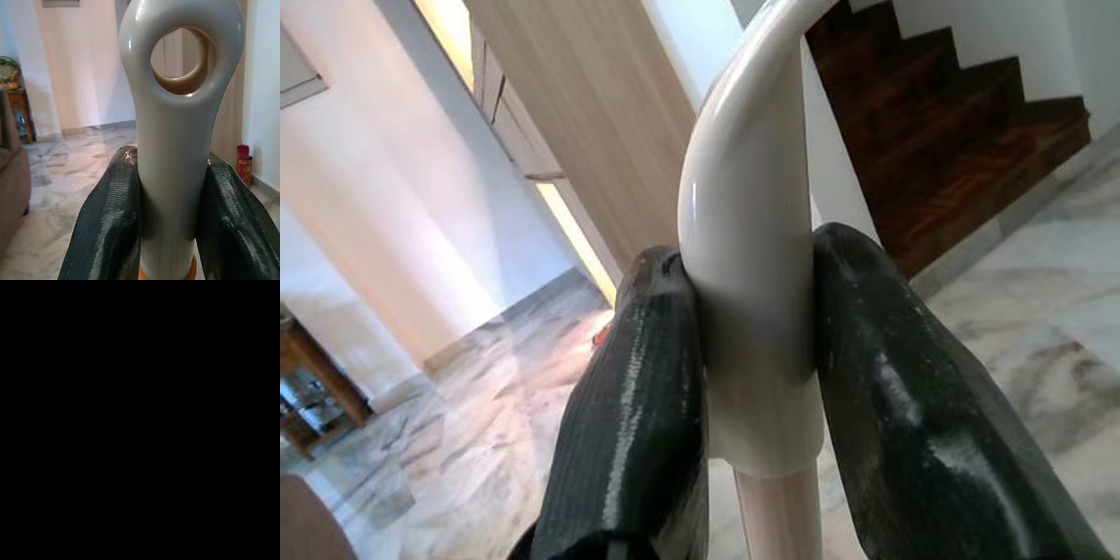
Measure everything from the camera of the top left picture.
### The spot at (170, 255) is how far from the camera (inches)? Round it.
3 inches.

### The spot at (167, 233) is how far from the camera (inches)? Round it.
3 inches.

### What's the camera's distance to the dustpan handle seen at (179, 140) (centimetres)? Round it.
6 centimetres.

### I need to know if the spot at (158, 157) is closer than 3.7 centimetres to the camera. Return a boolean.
False

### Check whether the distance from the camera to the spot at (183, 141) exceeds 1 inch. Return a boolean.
True

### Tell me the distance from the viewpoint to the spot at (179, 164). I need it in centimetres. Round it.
6 centimetres.

